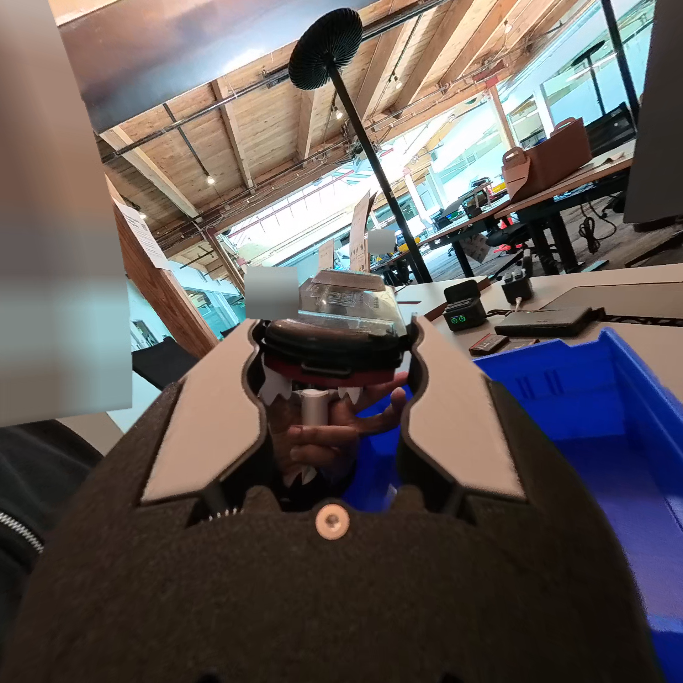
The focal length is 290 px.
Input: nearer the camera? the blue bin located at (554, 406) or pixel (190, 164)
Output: The blue bin located at (554, 406) is closer to the camera.
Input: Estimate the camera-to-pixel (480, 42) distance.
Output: Approximately 4961 mm.
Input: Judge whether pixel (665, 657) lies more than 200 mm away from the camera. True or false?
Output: false
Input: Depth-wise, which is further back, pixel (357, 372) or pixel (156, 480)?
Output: That's pixel (357, 372).
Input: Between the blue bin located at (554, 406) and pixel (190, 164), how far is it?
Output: Roughly 5643 mm in a straight line.
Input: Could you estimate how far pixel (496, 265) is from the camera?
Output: Maybe 3731 mm.
